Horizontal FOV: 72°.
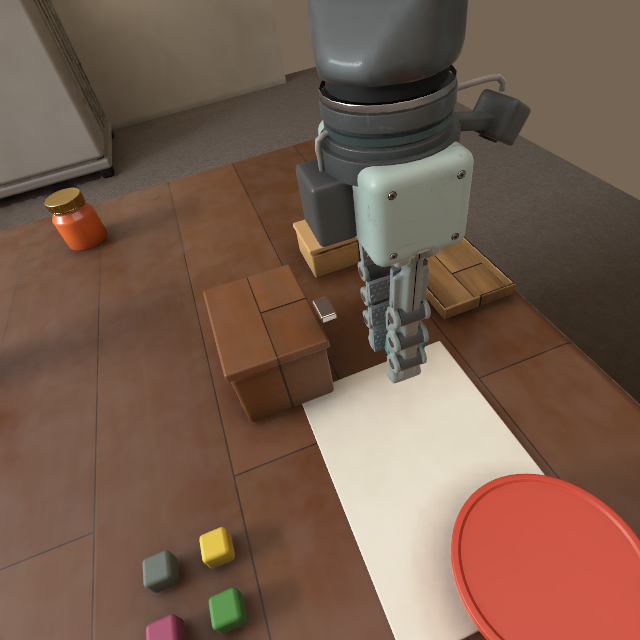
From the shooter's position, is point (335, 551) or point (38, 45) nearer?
point (335, 551)

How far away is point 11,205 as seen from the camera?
8.747 ft

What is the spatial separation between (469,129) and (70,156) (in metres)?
2.96

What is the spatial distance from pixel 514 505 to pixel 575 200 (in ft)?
6.42

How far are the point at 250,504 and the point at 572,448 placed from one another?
30.9 centimetres

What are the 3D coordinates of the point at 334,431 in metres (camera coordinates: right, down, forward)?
(0.015, 0.117, 0.458)

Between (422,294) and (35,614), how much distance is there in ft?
1.39

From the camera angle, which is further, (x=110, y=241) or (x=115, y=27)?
(x=115, y=27)

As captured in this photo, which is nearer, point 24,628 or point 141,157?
point 24,628

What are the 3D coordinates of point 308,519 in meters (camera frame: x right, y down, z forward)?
(-0.011, 0.183, 0.401)

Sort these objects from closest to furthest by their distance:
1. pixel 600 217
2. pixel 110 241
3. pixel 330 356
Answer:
pixel 330 356 < pixel 110 241 < pixel 600 217

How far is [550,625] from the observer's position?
0.940ft

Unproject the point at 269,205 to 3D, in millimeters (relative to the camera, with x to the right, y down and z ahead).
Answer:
(-92, -208, 798)

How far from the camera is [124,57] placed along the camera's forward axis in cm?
307.7

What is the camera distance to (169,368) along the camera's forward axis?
55.4 centimetres

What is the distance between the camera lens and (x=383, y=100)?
0.597ft

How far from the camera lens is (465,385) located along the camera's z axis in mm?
473

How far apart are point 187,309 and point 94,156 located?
8.264 ft

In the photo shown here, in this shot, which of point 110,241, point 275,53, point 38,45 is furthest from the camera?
point 275,53

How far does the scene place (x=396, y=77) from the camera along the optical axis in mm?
172

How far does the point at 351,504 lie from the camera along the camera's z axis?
40.3 cm

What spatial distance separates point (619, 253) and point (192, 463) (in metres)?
1.77

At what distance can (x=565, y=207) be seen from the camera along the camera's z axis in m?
1.89
